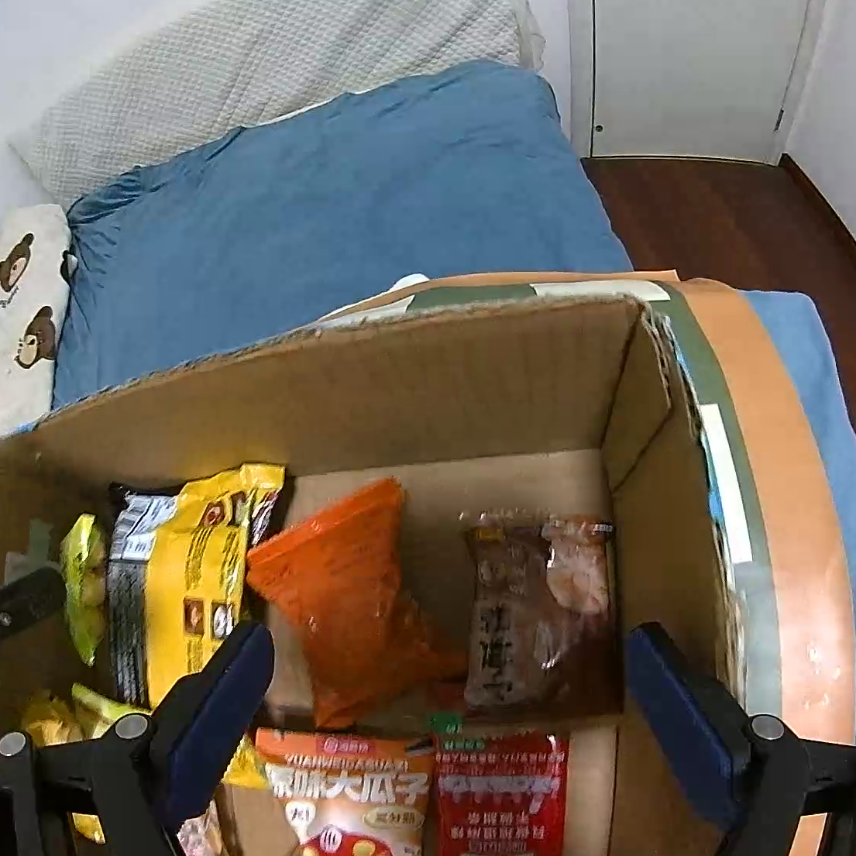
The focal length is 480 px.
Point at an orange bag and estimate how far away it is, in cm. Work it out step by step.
Pixel: (328, 572)
Opposite edges: (315, 514), (396, 695)
Apparent span = √((396 - 315)² + (695 - 514)²) = 198 px
Physical span ≈ 8.1 cm
Distance = focal length × physical span / apparent span = 480 × 8.1 / 198 = 19.6 cm
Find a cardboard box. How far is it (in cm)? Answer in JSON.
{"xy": [560, 403], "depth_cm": 16.5}
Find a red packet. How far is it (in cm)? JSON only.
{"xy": [500, 788], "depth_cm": 17.4}
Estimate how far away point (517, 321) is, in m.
0.120
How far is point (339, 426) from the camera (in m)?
0.180
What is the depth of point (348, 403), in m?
0.162
